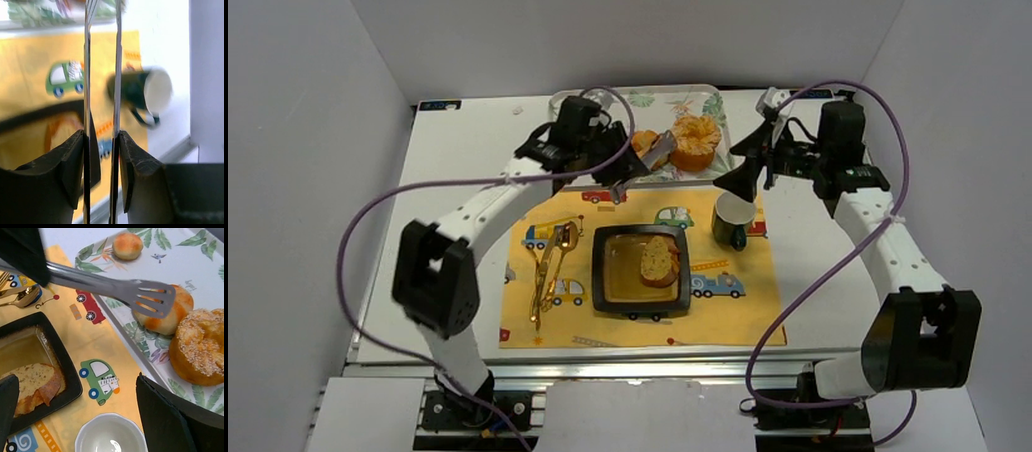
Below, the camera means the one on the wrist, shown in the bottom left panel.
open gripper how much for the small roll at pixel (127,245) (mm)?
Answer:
66 mm
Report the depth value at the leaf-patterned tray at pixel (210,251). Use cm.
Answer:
49.4 cm
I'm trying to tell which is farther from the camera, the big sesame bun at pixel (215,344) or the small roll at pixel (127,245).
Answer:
the small roll
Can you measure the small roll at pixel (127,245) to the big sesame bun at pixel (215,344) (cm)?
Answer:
28.1 cm
